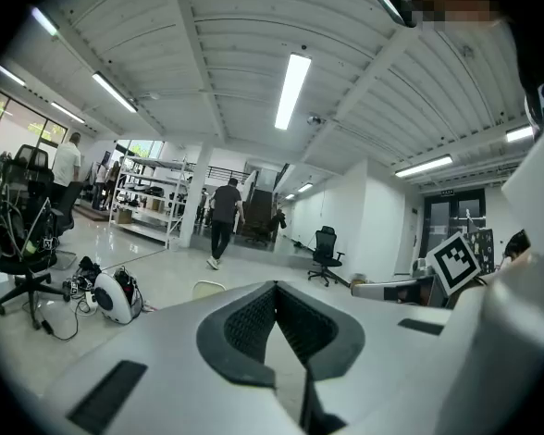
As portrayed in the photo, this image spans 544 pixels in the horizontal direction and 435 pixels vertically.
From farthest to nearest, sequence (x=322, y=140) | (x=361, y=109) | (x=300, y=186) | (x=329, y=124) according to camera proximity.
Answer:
(x=300, y=186) > (x=322, y=140) > (x=329, y=124) > (x=361, y=109)

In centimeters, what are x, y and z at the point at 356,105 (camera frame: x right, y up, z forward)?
(120.8, 158.6, 148.1)

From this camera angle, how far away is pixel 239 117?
2.311 metres

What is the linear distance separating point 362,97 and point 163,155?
24.522 ft

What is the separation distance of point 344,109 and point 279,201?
172.39 inches

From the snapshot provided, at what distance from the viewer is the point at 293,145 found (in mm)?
2987

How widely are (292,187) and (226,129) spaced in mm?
3290

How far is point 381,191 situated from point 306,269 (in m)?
2.513

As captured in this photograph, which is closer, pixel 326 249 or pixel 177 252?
pixel 177 252

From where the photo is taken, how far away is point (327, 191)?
411.6 centimetres

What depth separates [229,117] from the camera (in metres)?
2.334

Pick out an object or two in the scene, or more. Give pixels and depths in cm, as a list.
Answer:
- bin (208, 290): 64.4 cm
- person (223, 220): 232.1 cm

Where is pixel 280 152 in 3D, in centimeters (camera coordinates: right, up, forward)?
(21.6, 159.8, 321.4)

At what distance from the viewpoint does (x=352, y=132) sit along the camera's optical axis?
2038 mm

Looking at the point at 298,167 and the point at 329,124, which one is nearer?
the point at 329,124

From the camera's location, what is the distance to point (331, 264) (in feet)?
8.119

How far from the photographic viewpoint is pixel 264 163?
574.2 centimetres

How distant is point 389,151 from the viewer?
2121 millimetres
